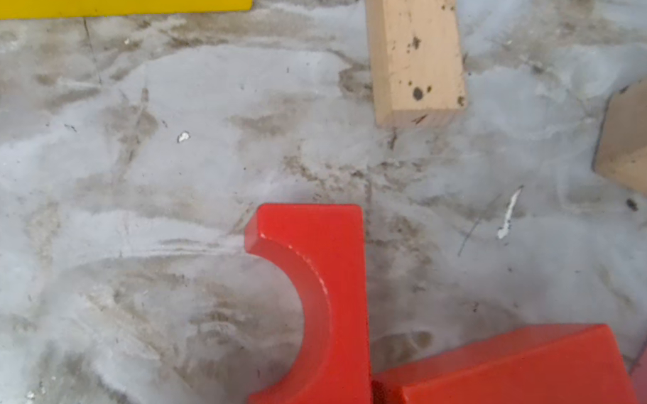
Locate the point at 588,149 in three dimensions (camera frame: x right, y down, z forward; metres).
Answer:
(0.087, -0.016, 0.190)

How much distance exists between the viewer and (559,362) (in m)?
0.136

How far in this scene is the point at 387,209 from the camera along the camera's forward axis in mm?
165

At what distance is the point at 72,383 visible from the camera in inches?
4.95

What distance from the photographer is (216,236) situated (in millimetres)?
147

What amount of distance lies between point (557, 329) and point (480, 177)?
50 mm

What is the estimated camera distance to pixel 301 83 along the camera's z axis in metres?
0.167

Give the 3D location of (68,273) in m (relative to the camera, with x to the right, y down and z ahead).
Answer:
(-0.077, 0.020, 0.132)

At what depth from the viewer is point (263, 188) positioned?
6.10 inches

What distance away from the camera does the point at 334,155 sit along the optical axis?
164 millimetres

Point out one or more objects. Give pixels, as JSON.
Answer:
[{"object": "red arch block", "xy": [314, 331]}]

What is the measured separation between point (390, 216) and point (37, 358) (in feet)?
0.385

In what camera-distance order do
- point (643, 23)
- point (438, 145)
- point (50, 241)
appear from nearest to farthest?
point (50, 241) < point (438, 145) < point (643, 23)

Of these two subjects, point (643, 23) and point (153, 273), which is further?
point (643, 23)

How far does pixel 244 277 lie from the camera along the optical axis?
14.7 cm

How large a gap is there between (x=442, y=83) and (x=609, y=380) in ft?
0.290

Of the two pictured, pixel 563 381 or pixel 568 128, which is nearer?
pixel 563 381

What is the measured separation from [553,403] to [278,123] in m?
0.105
